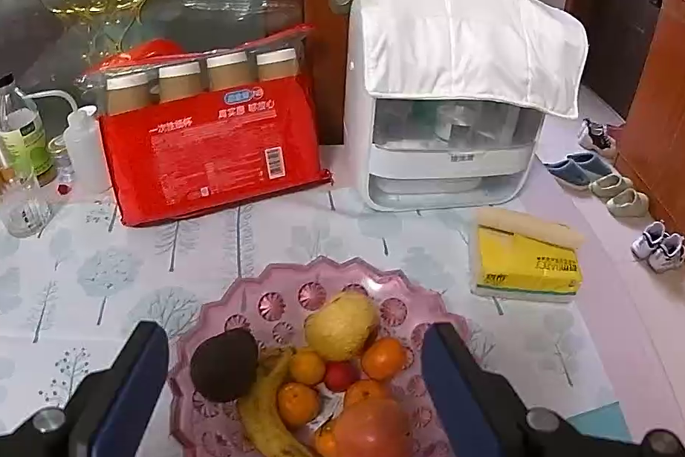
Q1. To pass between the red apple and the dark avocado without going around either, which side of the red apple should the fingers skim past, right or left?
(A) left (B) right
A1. (A)

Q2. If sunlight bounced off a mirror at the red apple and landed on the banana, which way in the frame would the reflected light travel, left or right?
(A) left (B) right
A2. (A)

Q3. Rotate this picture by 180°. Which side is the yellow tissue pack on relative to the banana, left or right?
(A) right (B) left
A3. (B)

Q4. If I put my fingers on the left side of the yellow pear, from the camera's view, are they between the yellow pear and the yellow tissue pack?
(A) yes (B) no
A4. (B)

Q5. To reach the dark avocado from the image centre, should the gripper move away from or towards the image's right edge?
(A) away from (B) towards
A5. (A)

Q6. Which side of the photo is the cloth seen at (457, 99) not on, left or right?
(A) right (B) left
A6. (B)

